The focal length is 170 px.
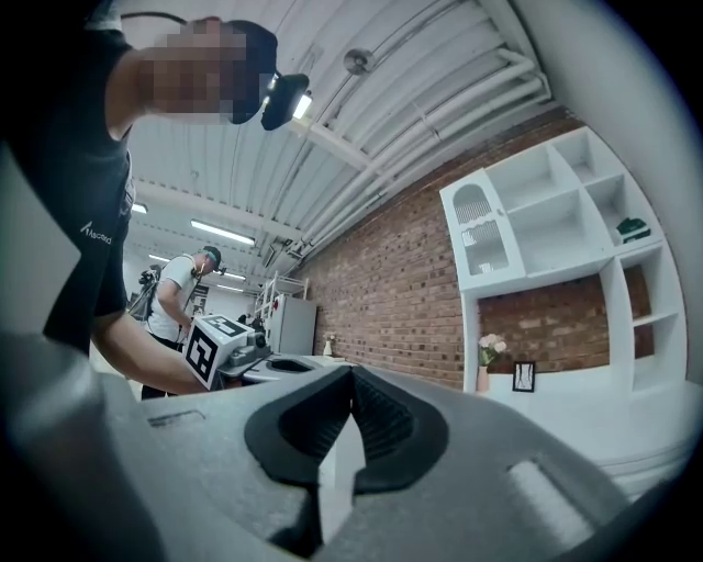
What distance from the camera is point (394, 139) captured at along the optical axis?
148.3 cm

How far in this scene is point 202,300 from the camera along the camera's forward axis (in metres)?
4.077

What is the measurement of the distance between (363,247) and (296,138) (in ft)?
5.271

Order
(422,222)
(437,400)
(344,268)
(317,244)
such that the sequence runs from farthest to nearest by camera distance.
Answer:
(317,244) → (344,268) → (422,222) → (437,400)

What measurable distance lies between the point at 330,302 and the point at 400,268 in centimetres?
133.1

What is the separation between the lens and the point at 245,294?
16.123 feet

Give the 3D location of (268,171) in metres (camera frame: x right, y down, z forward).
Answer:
(-1.223, -1.563, 2.010)

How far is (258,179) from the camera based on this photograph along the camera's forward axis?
2131 mm

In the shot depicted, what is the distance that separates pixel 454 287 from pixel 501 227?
22.12 inches

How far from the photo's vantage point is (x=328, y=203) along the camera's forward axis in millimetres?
2614

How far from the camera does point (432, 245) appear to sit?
51.87 inches

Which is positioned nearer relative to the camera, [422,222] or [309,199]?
[422,222]

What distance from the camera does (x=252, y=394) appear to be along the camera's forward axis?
2.42 inches

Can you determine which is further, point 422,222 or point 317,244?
point 317,244

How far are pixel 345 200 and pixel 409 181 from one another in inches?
31.84

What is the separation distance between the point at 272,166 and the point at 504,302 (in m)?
2.896

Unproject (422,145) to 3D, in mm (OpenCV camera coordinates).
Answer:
(638, -1221, 1201)

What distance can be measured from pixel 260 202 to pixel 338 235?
1.562 metres

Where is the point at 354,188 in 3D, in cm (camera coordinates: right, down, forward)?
(2.0, -104.3, 175.9)

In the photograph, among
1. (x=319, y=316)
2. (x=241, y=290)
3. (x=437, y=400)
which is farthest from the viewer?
(x=241, y=290)

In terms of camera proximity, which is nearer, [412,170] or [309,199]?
[412,170]

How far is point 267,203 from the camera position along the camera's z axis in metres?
2.647

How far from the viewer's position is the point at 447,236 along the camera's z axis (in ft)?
3.971
